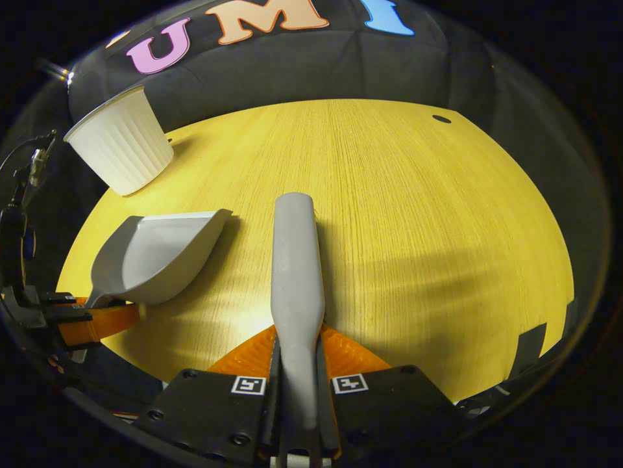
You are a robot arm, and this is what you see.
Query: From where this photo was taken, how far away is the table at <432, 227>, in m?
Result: approximately 0.199 m
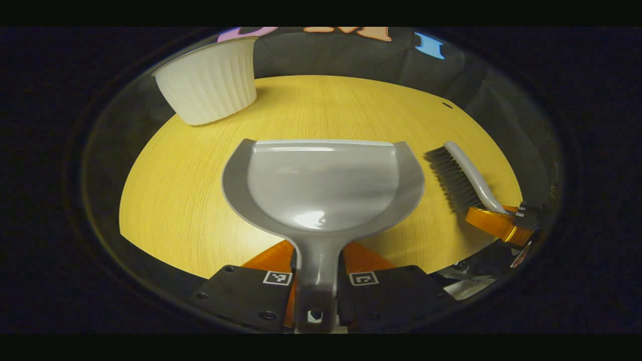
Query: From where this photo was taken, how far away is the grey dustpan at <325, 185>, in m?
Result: approximately 0.162 m
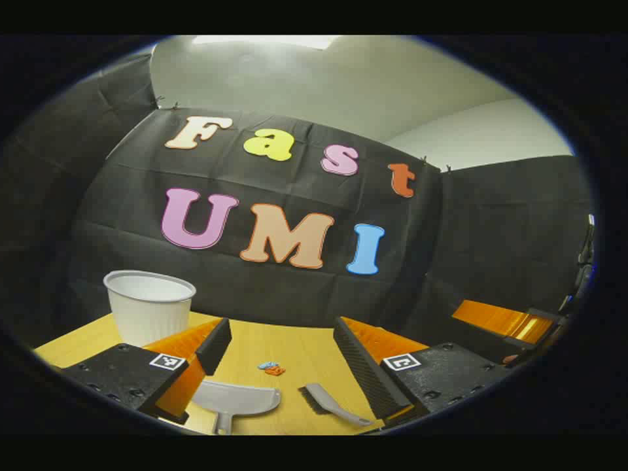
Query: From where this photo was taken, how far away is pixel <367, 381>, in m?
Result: approximately 0.072 m
